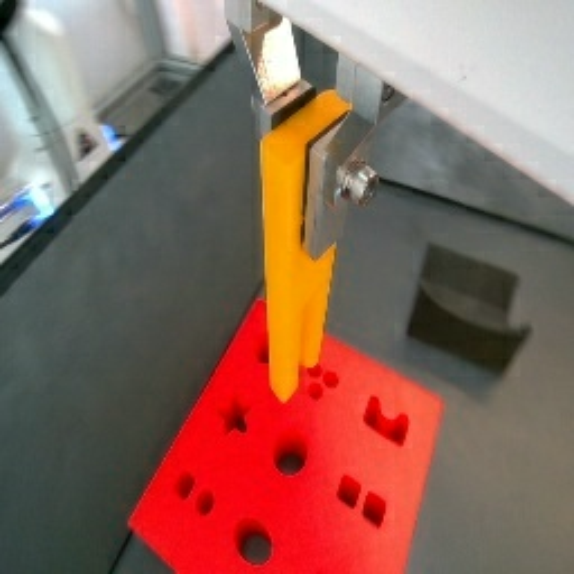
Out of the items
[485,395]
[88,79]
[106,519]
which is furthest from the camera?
[88,79]

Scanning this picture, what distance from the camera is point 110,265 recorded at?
1.265 ft

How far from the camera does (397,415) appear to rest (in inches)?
14.25

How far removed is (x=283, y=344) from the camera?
0.613 ft

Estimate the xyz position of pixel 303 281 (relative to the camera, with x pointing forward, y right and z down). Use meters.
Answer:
(0.162, 0.011, -0.003)

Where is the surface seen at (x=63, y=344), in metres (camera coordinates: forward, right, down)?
(0.347, -0.215, 0.041)

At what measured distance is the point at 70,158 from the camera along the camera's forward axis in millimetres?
578

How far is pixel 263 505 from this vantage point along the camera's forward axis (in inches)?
12.87

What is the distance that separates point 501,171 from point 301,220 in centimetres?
56.2

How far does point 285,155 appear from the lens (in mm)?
111

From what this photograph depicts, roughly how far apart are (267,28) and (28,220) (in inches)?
26.11

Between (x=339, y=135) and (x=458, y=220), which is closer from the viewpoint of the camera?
(x=339, y=135)

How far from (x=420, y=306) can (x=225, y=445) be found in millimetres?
260

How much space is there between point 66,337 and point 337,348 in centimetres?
28.6

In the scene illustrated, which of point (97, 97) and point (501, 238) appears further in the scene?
point (97, 97)

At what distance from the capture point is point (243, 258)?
1.653 feet

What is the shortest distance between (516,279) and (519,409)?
0.429 feet

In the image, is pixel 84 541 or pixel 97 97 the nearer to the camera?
pixel 84 541

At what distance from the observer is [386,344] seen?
1.521ft

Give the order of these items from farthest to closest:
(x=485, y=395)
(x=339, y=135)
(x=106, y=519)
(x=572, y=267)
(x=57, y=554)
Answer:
1. (x=572, y=267)
2. (x=485, y=395)
3. (x=106, y=519)
4. (x=57, y=554)
5. (x=339, y=135)

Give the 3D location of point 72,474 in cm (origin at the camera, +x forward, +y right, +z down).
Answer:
(33.8, -20.2, 13.5)

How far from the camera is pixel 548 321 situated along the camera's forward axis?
46.5 centimetres

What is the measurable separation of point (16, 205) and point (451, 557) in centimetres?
77.1
